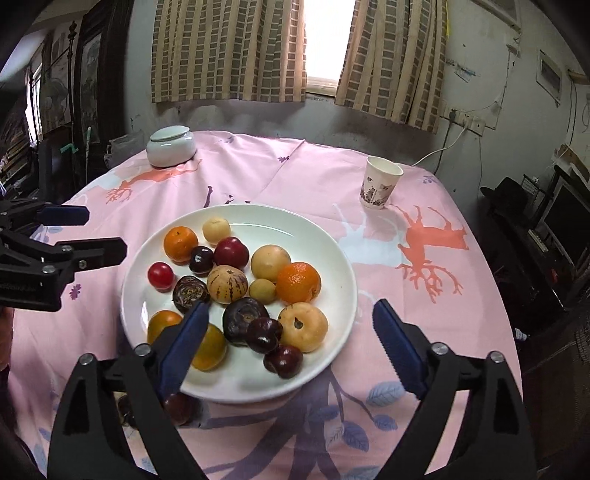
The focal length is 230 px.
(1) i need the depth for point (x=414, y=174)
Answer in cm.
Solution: 54.5 centimeters
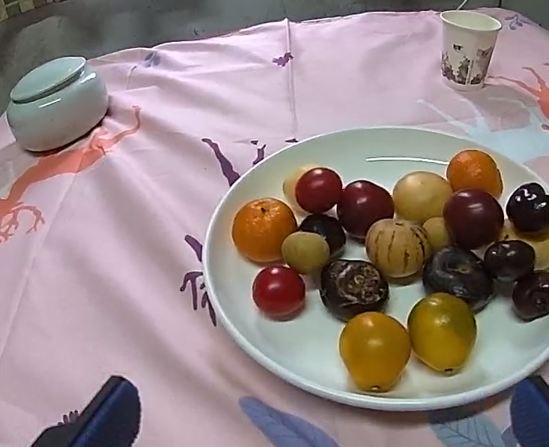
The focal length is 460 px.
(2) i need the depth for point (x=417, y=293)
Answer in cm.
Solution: 28.3 centimeters
